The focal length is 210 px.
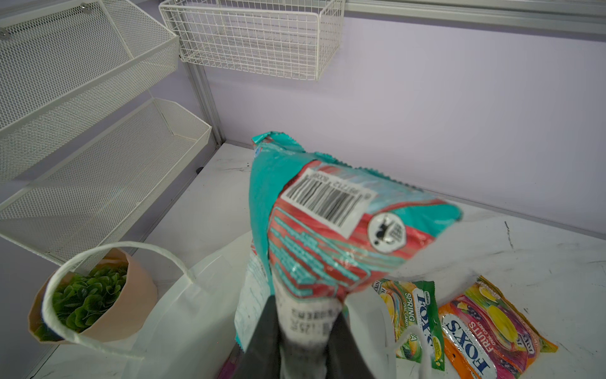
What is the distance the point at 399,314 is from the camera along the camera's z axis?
1.255 feet

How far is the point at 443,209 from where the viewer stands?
0.063 meters

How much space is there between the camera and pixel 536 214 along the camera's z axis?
1.807 feet

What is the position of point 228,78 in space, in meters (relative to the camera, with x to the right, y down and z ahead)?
(-0.197, -0.275, 0.590)

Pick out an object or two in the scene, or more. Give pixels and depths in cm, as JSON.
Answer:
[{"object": "orange-pink packet", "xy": [484, 334], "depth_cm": 37.2}, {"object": "green-yellow packet", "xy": [416, 318], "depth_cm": 38.4}]

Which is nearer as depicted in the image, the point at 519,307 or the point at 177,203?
the point at 519,307

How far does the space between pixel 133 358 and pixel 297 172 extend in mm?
206

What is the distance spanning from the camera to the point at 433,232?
2.39 inches

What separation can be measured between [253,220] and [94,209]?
0.489 m

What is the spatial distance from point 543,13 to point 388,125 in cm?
27.3

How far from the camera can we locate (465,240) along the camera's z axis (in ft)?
1.655

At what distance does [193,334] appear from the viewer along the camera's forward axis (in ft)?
0.785

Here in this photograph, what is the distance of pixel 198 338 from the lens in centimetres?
25.0

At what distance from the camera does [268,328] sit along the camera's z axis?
0.234 feet

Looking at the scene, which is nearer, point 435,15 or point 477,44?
point 435,15

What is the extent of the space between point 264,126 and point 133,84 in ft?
1.233

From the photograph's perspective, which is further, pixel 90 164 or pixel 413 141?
pixel 413 141

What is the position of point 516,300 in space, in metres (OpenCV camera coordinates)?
(0.440, 0.220, 0.428)
